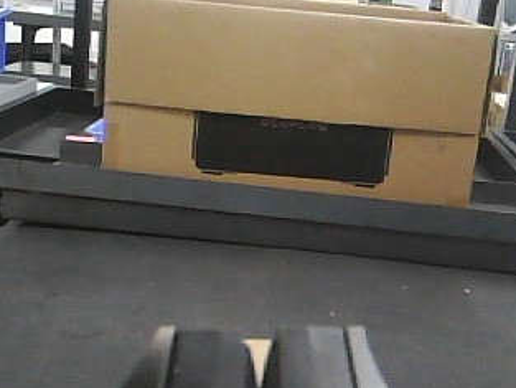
What's the overall length of the dark rectangular panel, in m? A rough figure will do.
0.24 m
How wide does the dark rectangular panel measure, in m? A rough figure will do.
0.07 m
